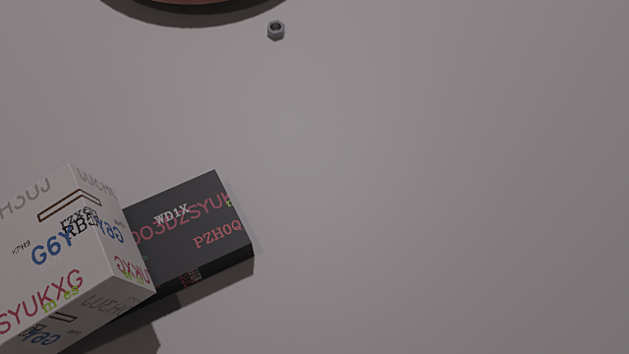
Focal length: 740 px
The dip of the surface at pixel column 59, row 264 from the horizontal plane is 17°.
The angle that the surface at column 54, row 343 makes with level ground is 90°.
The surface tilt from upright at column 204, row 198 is 90°.
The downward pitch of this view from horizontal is 62°.
